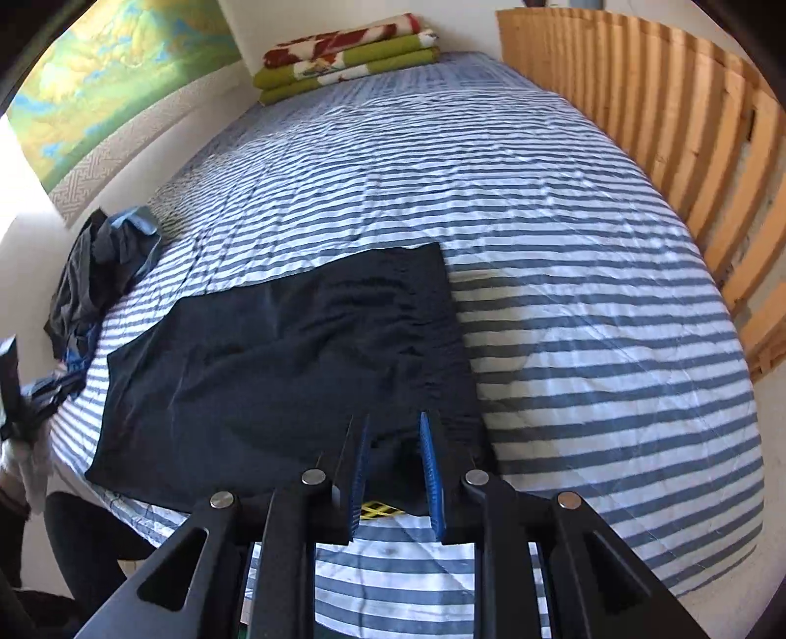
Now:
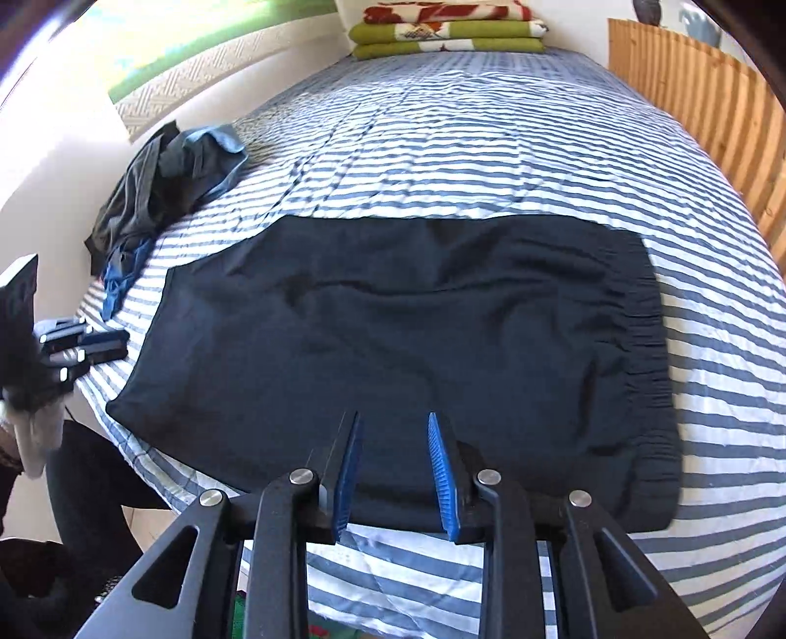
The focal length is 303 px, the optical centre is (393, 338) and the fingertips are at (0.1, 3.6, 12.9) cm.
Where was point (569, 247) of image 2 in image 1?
[370, 277]
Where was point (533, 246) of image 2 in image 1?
[344, 284]
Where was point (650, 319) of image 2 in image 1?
[442, 321]
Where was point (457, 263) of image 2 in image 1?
[290, 314]
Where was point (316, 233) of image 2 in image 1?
[203, 308]
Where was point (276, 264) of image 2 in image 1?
[179, 339]
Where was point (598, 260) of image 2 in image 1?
[394, 281]
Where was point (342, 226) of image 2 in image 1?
[218, 300]
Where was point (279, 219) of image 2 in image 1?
[178, 301]
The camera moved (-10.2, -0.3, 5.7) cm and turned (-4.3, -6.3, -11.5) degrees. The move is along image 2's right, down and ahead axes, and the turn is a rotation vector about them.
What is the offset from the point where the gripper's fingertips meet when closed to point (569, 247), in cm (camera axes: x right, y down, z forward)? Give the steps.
Same point in image 1: (370, 277)
Lens distortion: too large to triangulate
Depth by eye ≈ 19.4 cm
Right of the camera ≈ 13.3 cm
Down from the camera ≈ -6.9 cm
Offset = (right, down, depth) - fingertips = (13.3, -6.9, 19.4) - (0.1, 3.6, 12.9) = (13.2, -10.5, 6.5) cm
Is that point where the fingertips would close? no
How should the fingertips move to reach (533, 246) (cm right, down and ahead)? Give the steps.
Same point in image 1: (344, 284)
Lens distortion: too large to triangulate
Depth by eye ≈ 20.4 cm
Right of the camera ≈ 10.6 cm
Down from the camera ≈ -7.0 cm
Offset = (right, down, depth) - fingertips = (10.6, -7.0, 20.4) - (0.1, 3.6, 12.9) = (10.5, -10.6, 7.5) cm
Is that point where the fingertips would close? no
